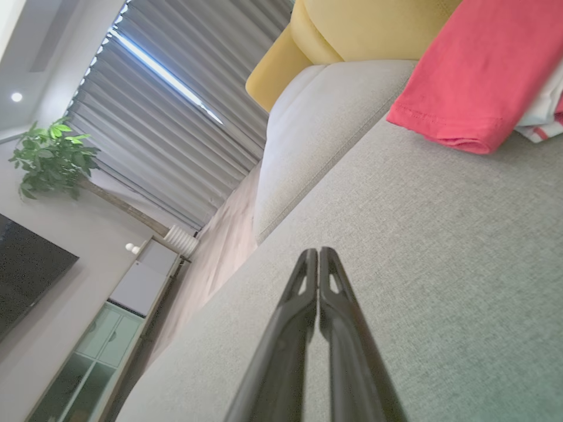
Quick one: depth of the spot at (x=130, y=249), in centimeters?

313.1

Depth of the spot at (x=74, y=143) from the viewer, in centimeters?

313.9

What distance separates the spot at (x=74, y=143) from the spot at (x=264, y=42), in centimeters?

220.6

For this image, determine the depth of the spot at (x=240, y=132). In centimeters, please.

369.0

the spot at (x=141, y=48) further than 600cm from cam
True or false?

false

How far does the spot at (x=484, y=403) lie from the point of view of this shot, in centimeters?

11.2

